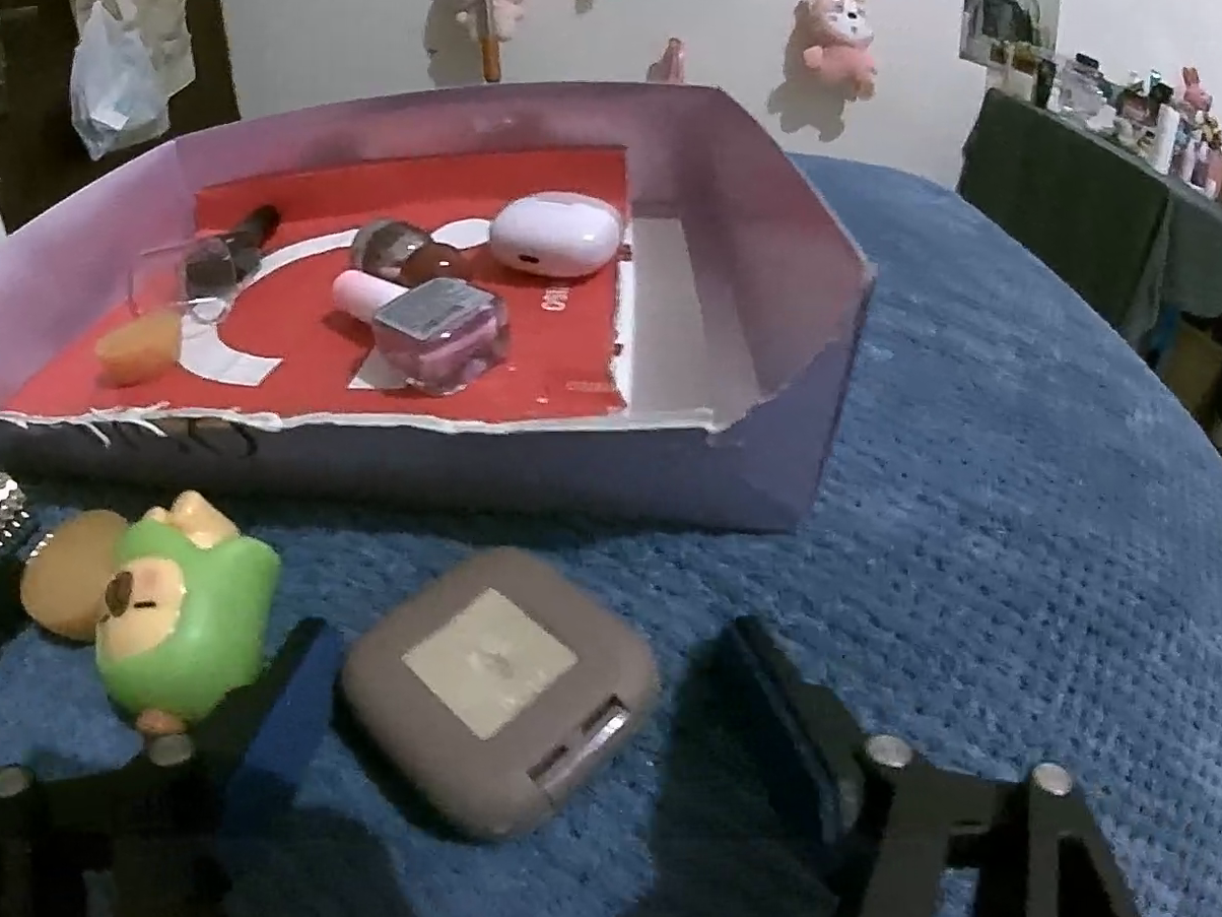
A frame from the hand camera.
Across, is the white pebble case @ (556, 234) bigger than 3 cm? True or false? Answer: true
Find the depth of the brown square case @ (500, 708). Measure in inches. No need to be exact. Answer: around 4 in
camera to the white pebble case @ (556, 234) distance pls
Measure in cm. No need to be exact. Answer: around 22 cm
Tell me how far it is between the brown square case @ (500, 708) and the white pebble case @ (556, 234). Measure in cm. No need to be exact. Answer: around 18 cm
